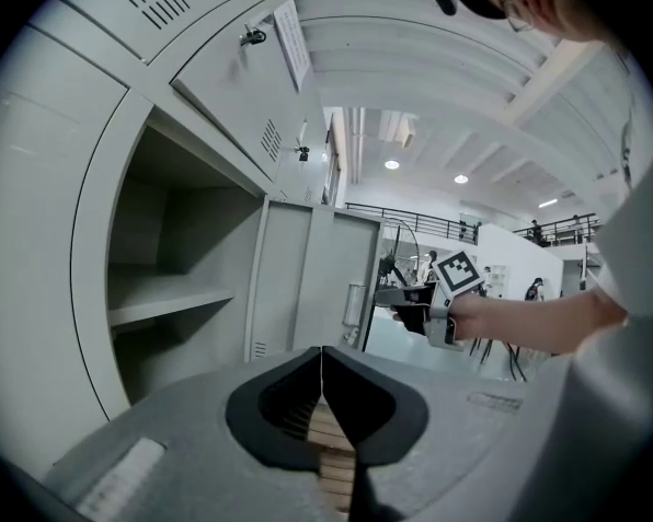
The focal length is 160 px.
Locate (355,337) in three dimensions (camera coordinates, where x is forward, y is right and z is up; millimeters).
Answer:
(354, 67, -175)

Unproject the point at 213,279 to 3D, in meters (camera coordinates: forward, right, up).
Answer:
(0.345, -0.269, -0.043)

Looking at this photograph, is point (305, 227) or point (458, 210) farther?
point (458, 210)

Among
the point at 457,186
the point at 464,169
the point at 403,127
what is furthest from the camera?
the point at 457,186

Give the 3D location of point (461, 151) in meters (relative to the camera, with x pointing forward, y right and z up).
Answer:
(3.379, 3.765, 3.068)

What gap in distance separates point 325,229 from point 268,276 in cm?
15.1

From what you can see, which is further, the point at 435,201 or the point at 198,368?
the point at 435,201

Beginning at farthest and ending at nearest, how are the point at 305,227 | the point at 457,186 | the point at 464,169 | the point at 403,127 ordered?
1. the point at 457,186
2. the point at 464,169
3. the point at 403,127
4. the point at 305,227

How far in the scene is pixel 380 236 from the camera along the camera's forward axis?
351mm

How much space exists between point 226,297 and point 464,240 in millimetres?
6745

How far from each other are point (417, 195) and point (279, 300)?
6371mm

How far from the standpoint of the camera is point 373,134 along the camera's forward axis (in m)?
4.001

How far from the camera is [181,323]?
1.181ft

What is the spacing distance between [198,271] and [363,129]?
17.183 ft

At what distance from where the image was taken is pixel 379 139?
13.248 ft

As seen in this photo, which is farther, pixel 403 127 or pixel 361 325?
pixel 403 127

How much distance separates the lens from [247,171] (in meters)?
0.237

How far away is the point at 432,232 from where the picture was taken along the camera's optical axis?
5190 mm

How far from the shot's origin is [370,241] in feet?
1.162

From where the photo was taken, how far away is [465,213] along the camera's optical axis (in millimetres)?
4698

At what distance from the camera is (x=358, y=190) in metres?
5.827

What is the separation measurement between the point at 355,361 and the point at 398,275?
1.529 meters

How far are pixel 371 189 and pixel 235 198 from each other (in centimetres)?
620.5
